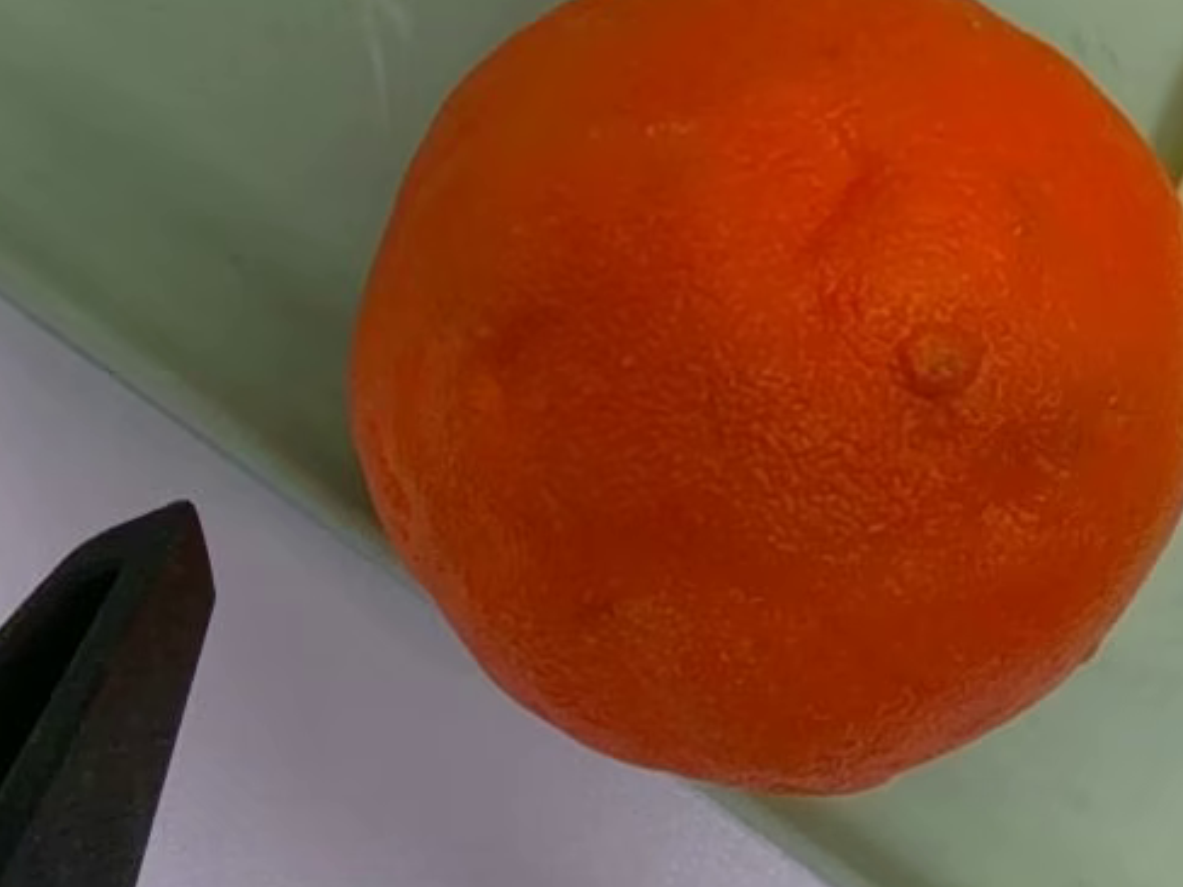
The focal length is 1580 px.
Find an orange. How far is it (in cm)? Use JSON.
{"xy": [786, 384], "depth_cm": 10.9}
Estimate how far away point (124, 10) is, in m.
0.166
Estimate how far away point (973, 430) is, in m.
0.113
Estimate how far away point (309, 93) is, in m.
0.170
